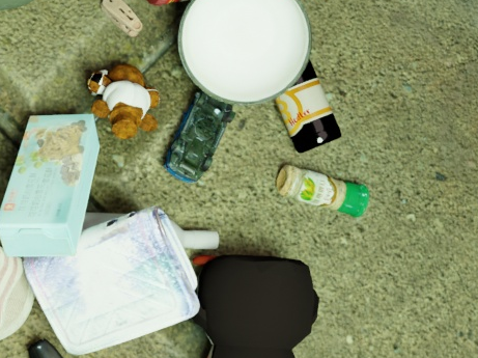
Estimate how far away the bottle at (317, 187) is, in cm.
116.2
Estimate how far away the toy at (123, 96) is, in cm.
107.6
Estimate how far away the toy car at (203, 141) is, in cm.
112.9
